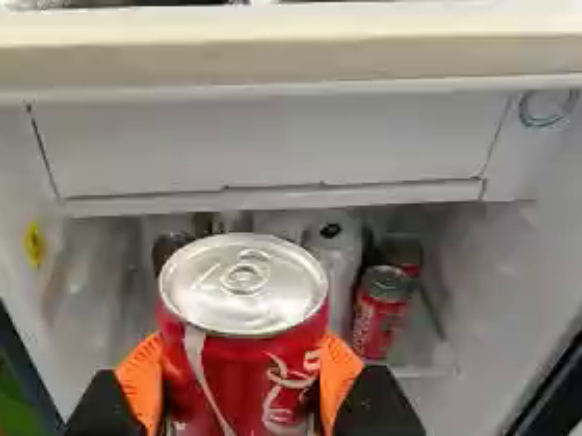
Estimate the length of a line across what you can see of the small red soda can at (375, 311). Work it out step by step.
Real span ≈ 5.1 cm
Opposite edges: (354, 306), (403, 318)
Span in pixels = √((403 - 354)² + (318 - 306)²) = 50 px
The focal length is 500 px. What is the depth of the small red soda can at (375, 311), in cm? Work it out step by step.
Distance from the camera = focal length · real span / span in pixels = 500 · 5.1 / 50 = 51.0 cm
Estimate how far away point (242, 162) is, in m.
0.364
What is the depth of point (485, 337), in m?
0.500
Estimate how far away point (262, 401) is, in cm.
15.9
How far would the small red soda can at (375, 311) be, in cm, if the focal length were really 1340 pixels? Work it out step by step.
Distance from the camera = focal length · real span / span in pixels = 1340 · 5.1 / 50 = 136.7 cm
